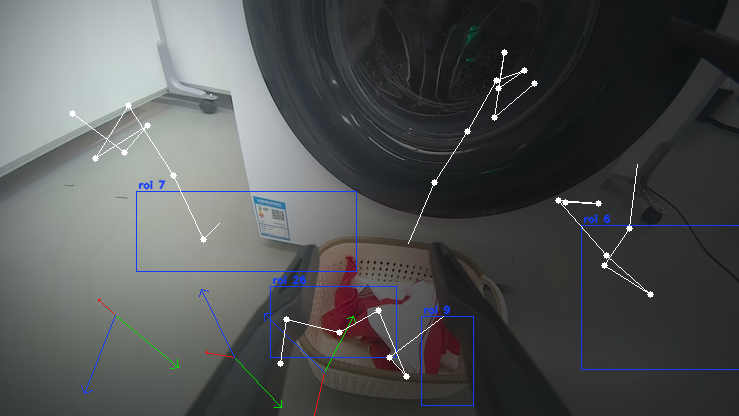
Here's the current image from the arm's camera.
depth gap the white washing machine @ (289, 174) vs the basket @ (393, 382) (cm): 13
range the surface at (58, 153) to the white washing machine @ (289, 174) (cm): 66
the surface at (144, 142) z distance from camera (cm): 75
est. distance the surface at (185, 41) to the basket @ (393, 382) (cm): 109
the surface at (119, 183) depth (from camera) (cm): 62
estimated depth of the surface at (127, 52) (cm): 79
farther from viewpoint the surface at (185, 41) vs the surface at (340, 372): surface at (185, 41)
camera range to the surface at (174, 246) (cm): 54
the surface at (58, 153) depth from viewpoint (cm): 64
